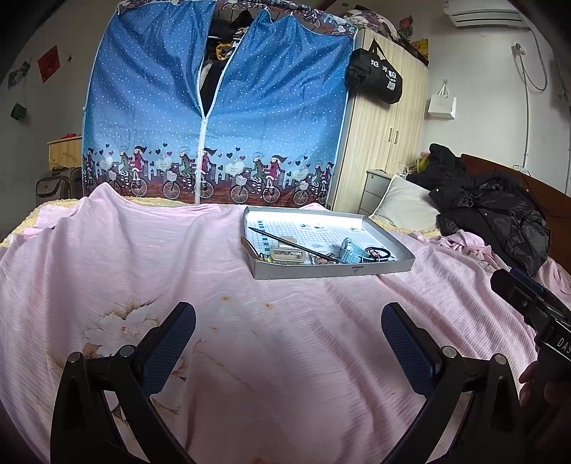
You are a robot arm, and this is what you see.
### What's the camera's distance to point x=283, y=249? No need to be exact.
39 cm

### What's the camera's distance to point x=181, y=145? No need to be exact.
92 cm

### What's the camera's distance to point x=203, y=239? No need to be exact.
40 cm

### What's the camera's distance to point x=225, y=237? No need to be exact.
43 cm

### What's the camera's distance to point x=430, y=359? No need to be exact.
6 cm

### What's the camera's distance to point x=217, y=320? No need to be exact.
22 cm

